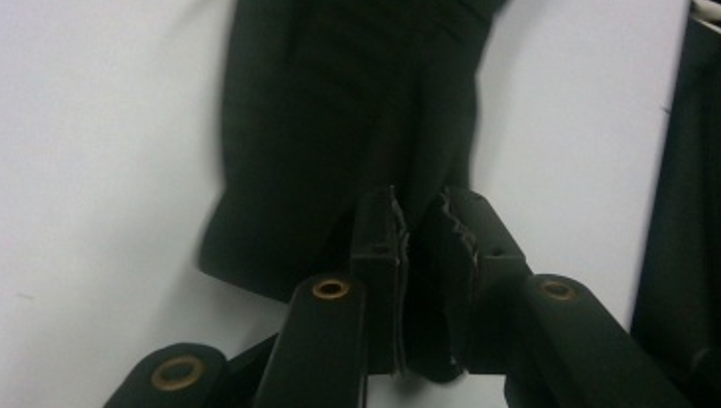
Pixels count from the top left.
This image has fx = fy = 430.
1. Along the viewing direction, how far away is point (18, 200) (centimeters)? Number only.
12.7
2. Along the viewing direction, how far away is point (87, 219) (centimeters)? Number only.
12.7
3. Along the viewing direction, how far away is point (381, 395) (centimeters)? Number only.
11.6
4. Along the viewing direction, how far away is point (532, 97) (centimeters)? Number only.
16.3
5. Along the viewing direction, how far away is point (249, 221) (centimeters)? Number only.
10.7
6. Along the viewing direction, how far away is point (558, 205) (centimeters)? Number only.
14.5
